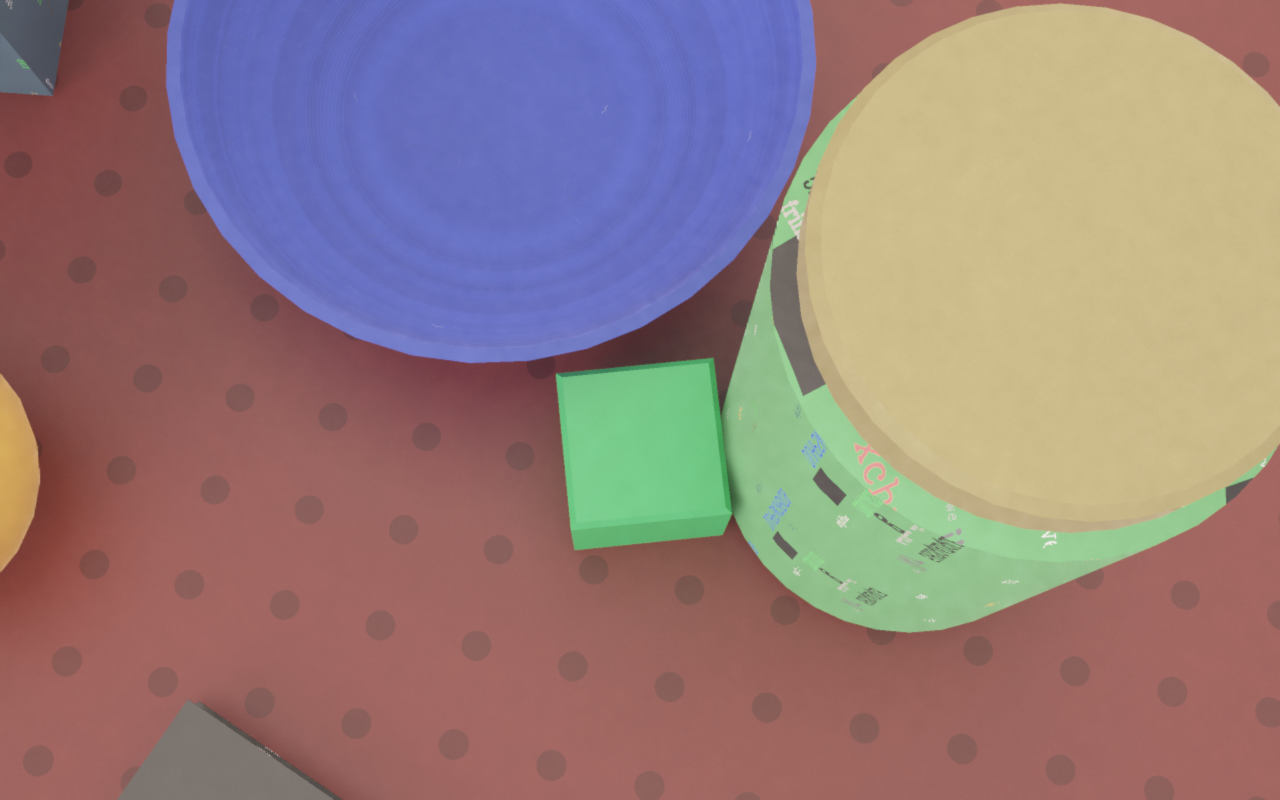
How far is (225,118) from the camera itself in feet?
1.215

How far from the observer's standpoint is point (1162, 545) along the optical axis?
14.90 inches

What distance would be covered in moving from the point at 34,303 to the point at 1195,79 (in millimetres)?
271

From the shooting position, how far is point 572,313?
1.211 ft

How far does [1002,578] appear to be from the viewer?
0.266 meters

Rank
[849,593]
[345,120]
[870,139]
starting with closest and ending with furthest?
[870,139] < [849,593] < [345,120]

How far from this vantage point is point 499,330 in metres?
0.365

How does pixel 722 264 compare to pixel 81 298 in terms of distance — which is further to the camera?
pixel 81 298

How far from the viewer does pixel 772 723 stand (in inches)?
14.49

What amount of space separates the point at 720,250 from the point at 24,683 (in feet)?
0.606

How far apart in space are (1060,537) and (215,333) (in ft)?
0.727

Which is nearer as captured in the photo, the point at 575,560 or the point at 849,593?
the point at 849,593

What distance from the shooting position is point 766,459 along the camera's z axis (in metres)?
0.299

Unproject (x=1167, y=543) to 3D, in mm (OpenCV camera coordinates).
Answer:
(123, 33, 379)

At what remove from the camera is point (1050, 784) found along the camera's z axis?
36.6 cm

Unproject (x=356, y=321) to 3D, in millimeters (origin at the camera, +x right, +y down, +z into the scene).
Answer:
(-60, -17, 346)

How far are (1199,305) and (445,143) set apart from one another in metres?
0.211
